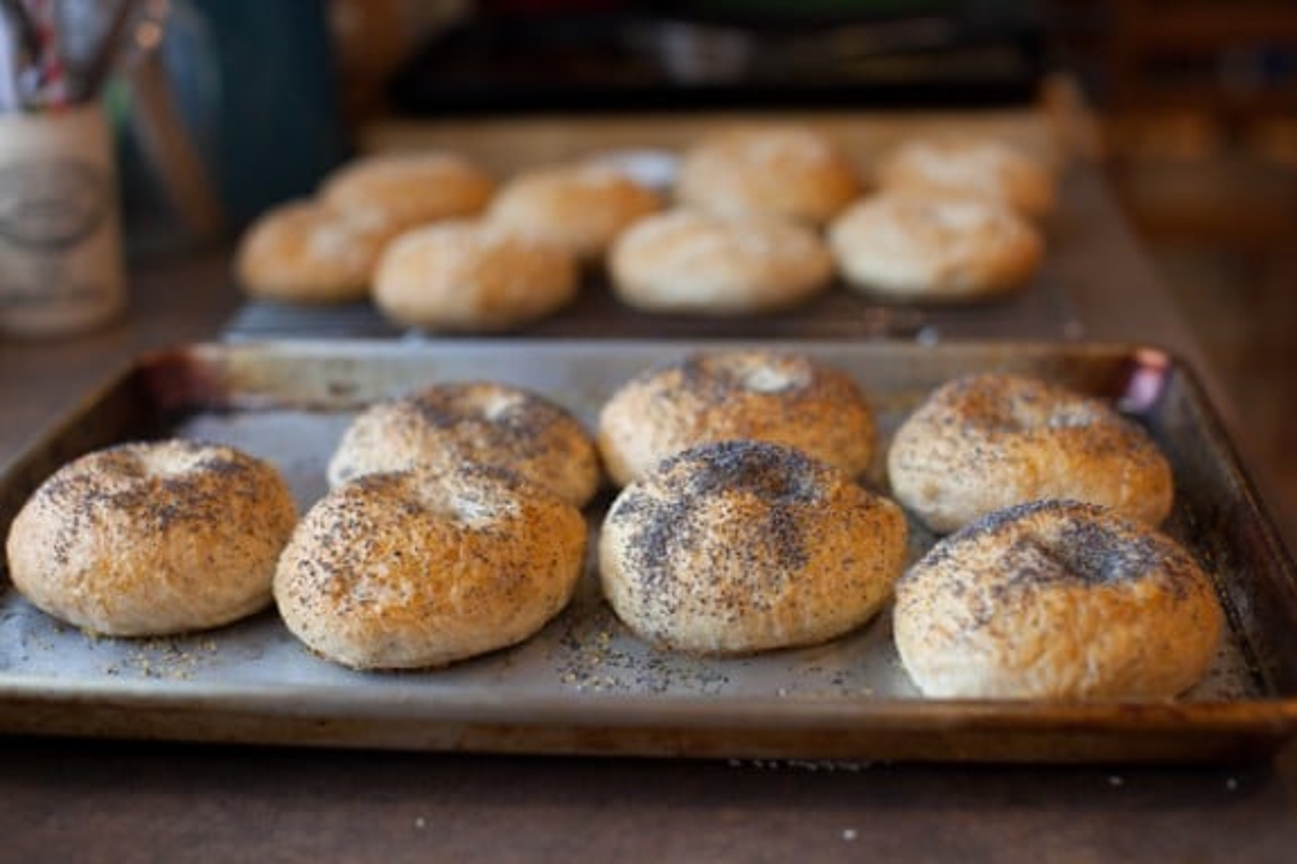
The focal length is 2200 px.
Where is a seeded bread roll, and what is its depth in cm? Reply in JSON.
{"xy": [1056, 610], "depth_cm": 69.5}
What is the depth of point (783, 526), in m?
0.752
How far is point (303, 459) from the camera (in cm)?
89.1
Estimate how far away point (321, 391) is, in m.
0.931
